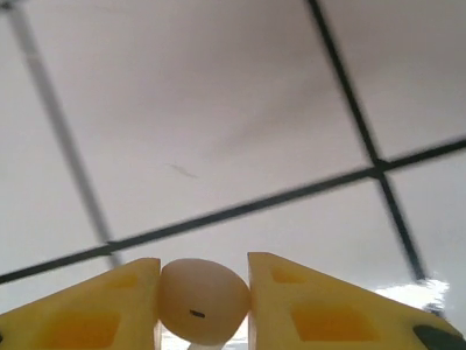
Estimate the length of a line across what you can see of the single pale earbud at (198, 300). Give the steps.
Actual size ~ 1.7 cm
Edge pixels: (173, 334), (225, 266)
Size in pixels = sqrt((225 - 173)**2 + (334 - 266)**2) = 86 px
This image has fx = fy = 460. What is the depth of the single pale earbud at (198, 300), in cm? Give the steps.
Distance = focal length * actual size / size in pixels = 460 * 1.7 / 86 = 9.1 cm
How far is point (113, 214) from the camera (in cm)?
16.9
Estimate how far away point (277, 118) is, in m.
0.14
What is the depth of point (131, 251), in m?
0.17
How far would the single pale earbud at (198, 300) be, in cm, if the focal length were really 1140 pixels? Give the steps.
Distance = focal length * actual size / size in pixels = 1140 * 1.7 / 86 = 22.5 cm
